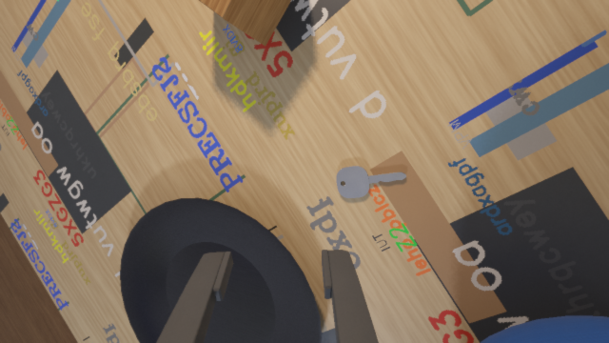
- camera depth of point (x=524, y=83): 162mm
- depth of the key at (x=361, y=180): 198mm
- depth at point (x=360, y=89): 191mm
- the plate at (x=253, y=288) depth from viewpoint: 244mm
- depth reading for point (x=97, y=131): 278mm
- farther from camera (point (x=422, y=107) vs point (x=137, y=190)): Point (x=137, y=190)
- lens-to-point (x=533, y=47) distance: 158mm
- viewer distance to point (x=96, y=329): 334mm
